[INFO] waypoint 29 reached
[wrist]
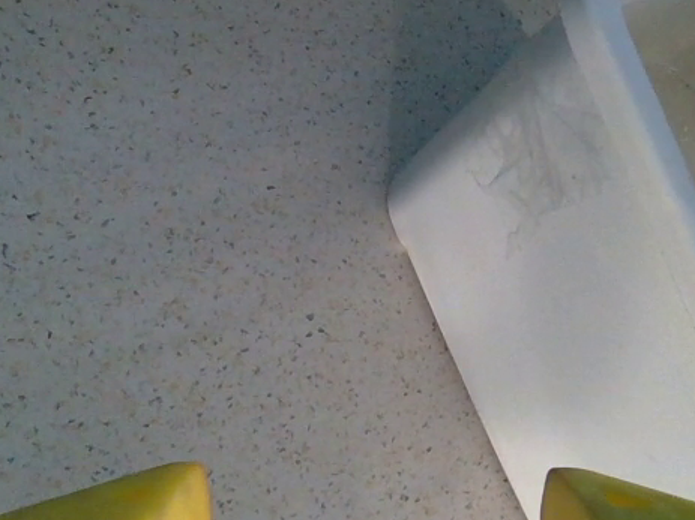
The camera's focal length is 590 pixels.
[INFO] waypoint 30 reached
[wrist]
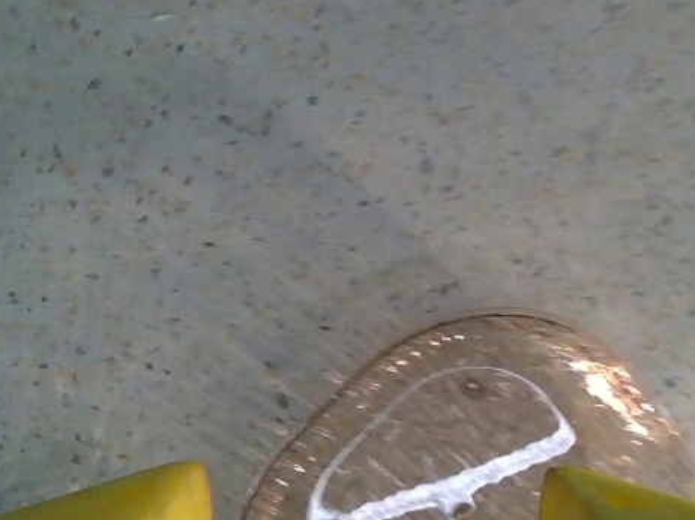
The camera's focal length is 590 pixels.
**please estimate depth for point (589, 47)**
Approximately 18.0 cm

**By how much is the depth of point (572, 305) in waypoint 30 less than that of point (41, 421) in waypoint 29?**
5.0 cm

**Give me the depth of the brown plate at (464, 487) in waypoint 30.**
Approximately 19.5 cm

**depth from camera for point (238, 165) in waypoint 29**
Approximately 30.0 cm

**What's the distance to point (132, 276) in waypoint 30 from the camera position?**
Approximately 17.1 cm

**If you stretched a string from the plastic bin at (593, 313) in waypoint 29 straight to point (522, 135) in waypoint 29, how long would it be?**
Approximately 6.9 cm

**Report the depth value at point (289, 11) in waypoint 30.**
Approximately 16.7 cm

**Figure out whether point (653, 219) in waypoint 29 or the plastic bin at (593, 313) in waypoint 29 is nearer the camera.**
Point (653, 219) in waypoint 29

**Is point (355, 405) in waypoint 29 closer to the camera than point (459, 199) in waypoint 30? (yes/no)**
No

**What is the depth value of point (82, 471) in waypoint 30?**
Approximately 17.6 cm

